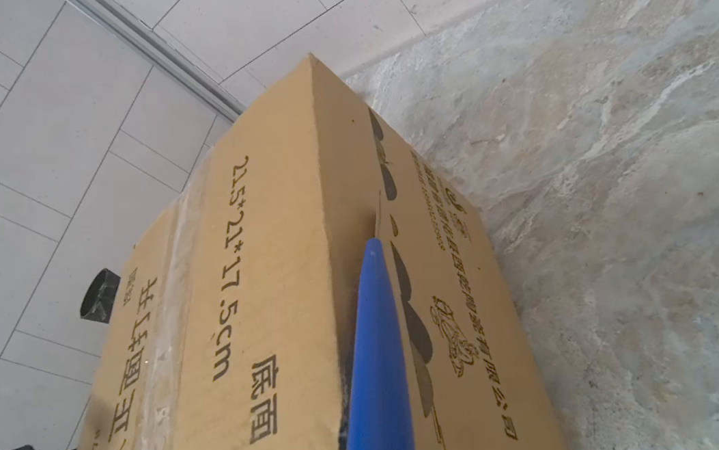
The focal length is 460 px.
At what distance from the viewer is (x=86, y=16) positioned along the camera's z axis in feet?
2.397

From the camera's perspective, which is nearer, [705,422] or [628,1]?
[705,422]

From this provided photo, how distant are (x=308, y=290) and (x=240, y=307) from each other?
40 mm

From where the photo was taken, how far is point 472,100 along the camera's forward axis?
0.452 metres

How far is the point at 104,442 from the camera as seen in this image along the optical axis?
0.730 ft

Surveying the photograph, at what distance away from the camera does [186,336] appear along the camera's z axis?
206 mm

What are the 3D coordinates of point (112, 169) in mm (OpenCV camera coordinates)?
(-384, -78, 737)

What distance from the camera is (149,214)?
30.13 inches

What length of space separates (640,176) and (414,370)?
226mm

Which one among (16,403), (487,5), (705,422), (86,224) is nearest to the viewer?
(705,422)

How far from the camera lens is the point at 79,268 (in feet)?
2.263

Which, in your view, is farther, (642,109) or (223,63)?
(223,63)

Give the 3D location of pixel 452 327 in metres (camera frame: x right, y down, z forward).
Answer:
(0.043, 0.046, 0.209)

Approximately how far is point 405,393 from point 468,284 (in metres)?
0.165

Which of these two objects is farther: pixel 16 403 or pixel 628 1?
pixel 16 403

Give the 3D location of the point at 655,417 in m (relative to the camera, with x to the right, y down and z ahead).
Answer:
(0.156, 0.095, 0.230)

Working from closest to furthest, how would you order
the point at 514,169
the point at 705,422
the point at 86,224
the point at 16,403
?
the point at 705,422
the point at 514,169
the point at 16,403
the point at 86,224

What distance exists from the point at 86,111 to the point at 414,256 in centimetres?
68.8

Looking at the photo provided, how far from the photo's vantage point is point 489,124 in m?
0.419

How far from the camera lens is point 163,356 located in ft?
0.699

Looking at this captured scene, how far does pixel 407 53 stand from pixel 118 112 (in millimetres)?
471

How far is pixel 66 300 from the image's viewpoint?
672 millimetres

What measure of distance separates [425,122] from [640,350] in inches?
11.86
